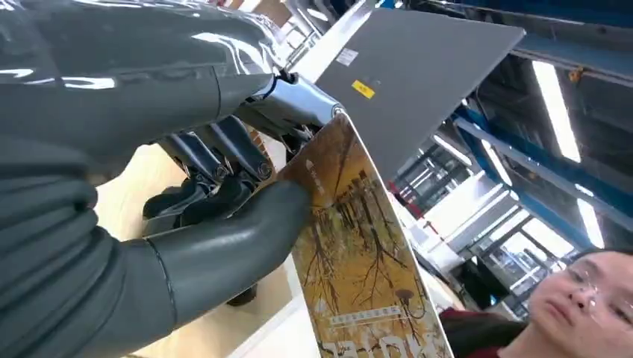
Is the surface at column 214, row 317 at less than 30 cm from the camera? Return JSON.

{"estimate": false}

